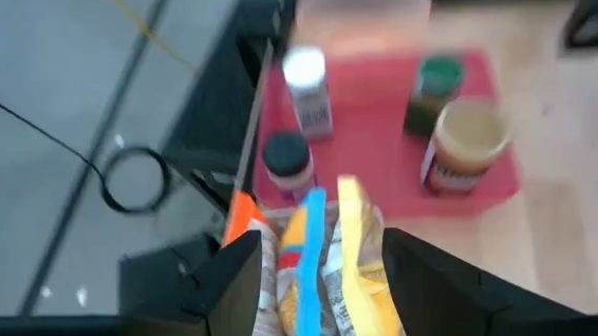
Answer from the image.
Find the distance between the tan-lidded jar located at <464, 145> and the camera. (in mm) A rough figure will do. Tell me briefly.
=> It's roughly 287 millimetres from the lens.
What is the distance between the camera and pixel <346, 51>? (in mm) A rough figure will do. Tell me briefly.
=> Its depth is about 424 millimetres.
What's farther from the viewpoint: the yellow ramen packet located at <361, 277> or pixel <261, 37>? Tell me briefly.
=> Pixel <261, 37> is more distant.
